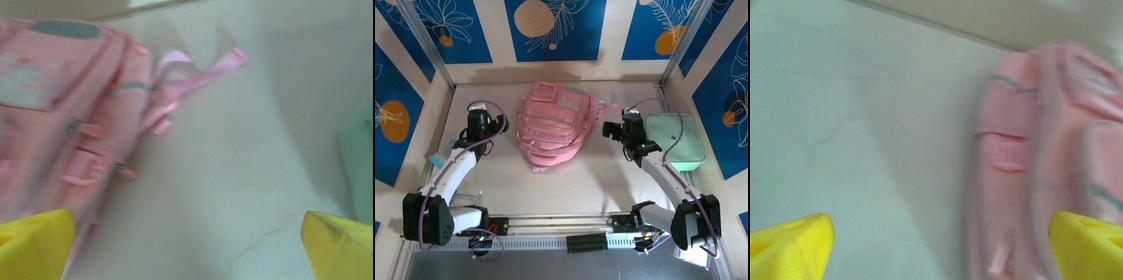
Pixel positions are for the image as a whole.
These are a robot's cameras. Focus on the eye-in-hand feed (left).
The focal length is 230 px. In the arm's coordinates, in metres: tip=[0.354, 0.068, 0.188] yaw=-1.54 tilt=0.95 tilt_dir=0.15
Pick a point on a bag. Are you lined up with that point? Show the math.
Bag: at (64, 117)
Going straight down, the gripper lands at: (214, 244)
Error right in the picture ≈ -0.139 m
Error up in the picture ≈ 0.112 m
Picture right, in the arm's axes = (cos(yaw), sin(yaw)) = (cos(-1.54), sin(-1.54)) = (0.031, -1.000)
Picture up, in the arm's axes = (-sin(yaw), cos(yaw)) = (1.000, 0.031)
Move = error right × picture right + error up × picture up = -0.139 × (0.031, -1.000) + 0.112 × (1.000, 0.031) = (0.108, 0.142) m
Target = tip + move = (0.354, 0.068) + (0.108, 0.142) = (0.462, 0.210) m
Length of the move = √(0.108² + 0.142²) = 0.178 m
Lined up (within 0.02 m)? 0.178 ≥ 0.02, so no
